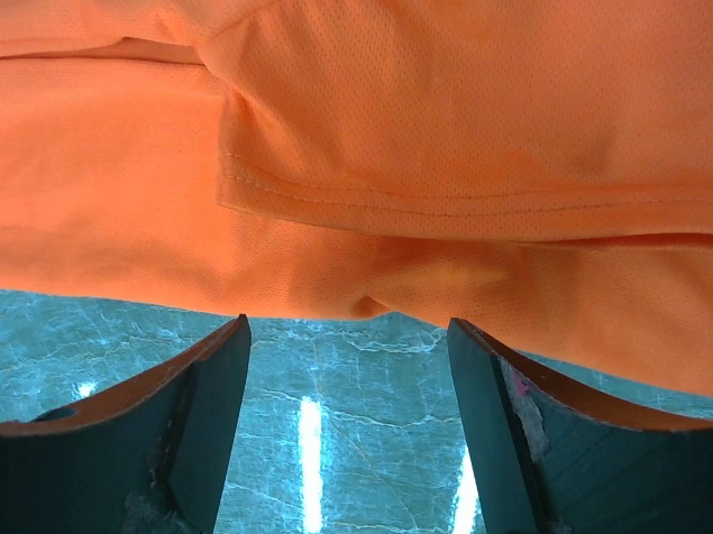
**Question:** Please determine whether point (436,146) is closer to the camera than point (39,112).
a) Yes b) No
**Answer:** a

**Question:** What's the depth of point (331,110) in this frame?
a) 13.0 cm b) 8.1 cm
**Answer:** a

**Question:** Compare point (557,387) with point (396,507): which one is closer to the camera?
a) point (396,507) b) point (557,387)
**Answer:** b

**Question:** Estimate how far from the lens point (186,260) is.
a) 35.1 cm b) 19.0 cm c) 64.6 cm
**Answer:** b

**Question:** Distance of point (404,323) from the lens?
a) 28.5 cm b) 44.2 cm c) 18.3 cm d) 68.7 cm
**Answer:** c

